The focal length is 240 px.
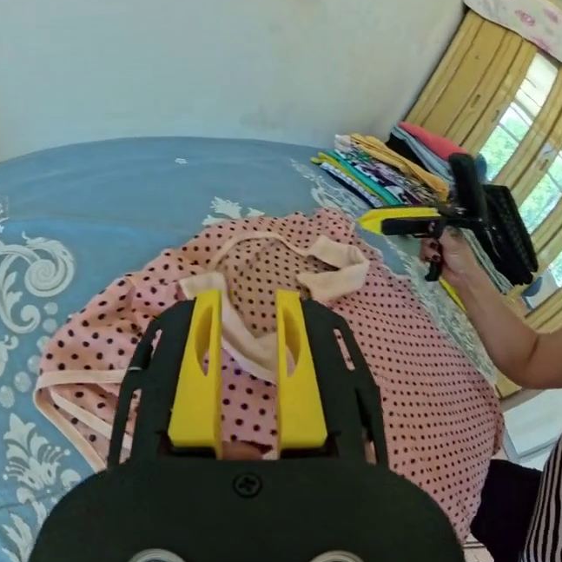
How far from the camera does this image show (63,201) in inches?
9.74

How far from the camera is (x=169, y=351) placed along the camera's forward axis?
0.263ft

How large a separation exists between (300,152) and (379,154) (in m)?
0.270

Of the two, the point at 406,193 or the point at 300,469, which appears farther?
the point at 406,193

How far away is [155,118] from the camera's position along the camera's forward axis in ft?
1.429

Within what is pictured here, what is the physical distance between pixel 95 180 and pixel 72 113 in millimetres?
192

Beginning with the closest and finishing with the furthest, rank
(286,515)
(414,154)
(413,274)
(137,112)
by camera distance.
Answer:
(286,515), (137,112), (413,274), (414,154)

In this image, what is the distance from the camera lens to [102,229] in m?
0.251

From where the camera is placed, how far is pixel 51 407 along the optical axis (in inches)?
4.81

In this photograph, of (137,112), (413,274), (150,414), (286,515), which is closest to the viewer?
(286,515)

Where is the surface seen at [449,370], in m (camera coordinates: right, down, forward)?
(0.308, 0.151, 0.367)

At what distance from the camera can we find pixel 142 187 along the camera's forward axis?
33.0 centimetres

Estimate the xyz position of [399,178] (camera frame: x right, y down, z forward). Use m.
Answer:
(0.326, -0.279, 0.604)

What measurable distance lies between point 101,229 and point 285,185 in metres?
0.399

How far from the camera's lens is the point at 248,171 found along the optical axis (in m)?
0.502

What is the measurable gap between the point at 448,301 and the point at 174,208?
0.656 m

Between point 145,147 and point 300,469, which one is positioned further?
point 145,147

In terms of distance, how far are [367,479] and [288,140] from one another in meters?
0.920

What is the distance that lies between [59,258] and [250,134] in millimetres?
640

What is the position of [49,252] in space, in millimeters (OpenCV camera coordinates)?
(-263, -40, 200)

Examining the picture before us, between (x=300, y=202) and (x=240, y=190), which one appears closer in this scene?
(x=240, y=190)

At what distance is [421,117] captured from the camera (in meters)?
1.118

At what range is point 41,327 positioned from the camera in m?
0.155
